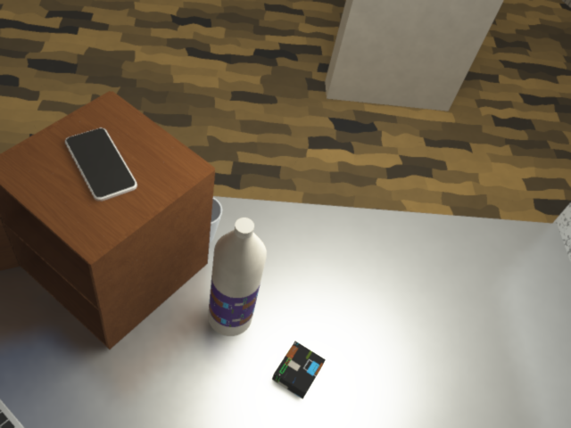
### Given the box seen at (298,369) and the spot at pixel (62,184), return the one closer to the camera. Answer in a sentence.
The spot at pixel (62,184) is nearer the lens.

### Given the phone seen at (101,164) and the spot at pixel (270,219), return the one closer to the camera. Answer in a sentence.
The phone seen at (101,164) is nearer the lens.

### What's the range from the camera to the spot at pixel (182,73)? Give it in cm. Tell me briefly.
249.7 centimeters, roughly.

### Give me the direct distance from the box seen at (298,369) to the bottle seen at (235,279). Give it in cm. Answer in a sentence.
It's about 24.1 centimeters.

